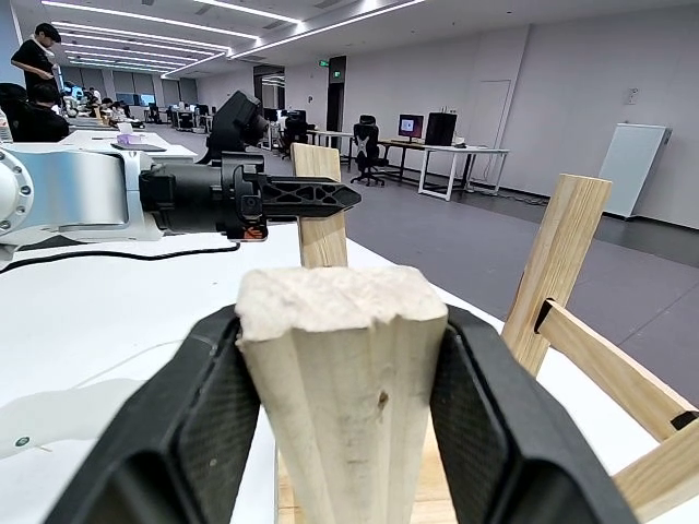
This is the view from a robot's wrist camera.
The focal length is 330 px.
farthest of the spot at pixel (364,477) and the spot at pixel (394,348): The spot at pixel (364,477).
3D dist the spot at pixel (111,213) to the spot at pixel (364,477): 21.6 cm.
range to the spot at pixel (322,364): 7.3 cm.
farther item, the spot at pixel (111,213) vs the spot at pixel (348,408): The spot at pixel (111,213).
